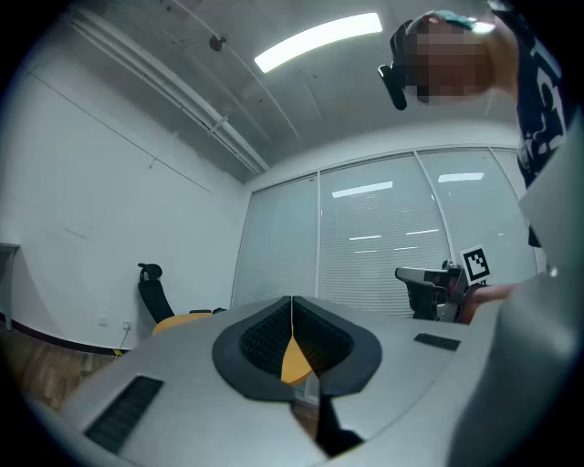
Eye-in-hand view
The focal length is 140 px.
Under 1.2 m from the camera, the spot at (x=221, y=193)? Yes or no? No.
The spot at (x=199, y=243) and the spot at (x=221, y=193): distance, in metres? I'd say 0.84 m.
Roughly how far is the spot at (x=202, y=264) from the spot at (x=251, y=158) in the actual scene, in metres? Best guess: 1.72 m.
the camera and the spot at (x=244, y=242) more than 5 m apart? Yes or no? No.
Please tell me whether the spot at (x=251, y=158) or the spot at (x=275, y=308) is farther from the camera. The spot at (x=251, y=158) lies farther out.
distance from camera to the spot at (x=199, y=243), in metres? Its depth is about 1.55 m.
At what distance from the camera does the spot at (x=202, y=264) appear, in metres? That's 1.53 m.
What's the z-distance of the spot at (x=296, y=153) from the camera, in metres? 2.00 m.
